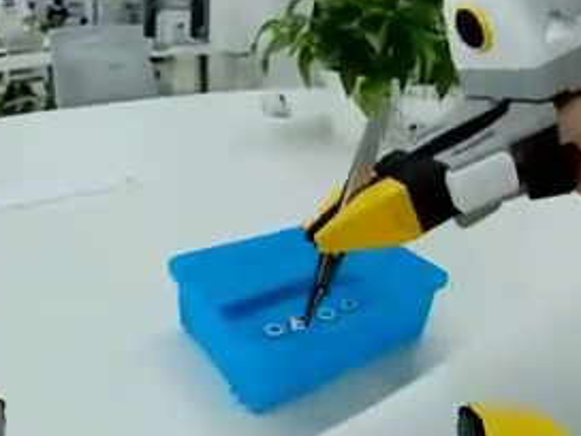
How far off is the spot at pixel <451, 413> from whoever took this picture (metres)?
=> Maybe 0.260m.
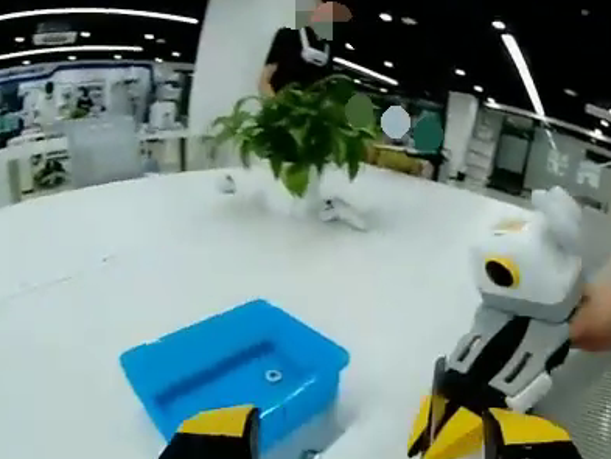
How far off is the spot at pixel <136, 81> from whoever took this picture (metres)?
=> Maybe 3.985m.
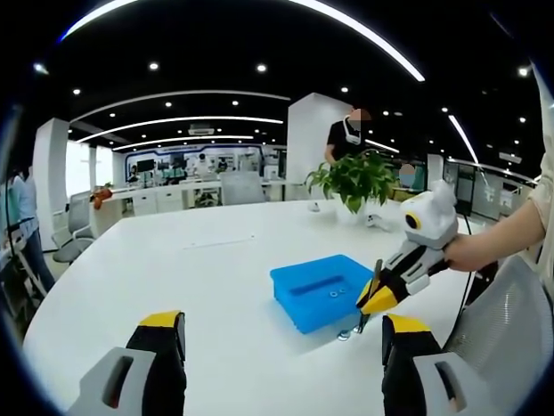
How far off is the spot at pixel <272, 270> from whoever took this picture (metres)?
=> Maybe 0.311m.
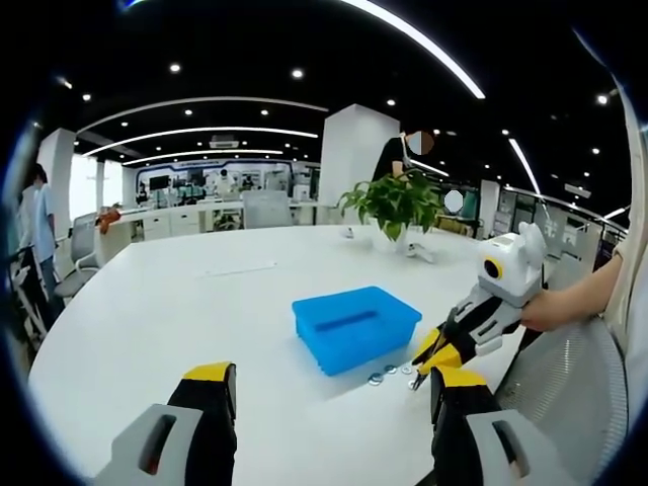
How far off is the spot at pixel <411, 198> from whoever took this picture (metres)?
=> Maybe 0.687m.
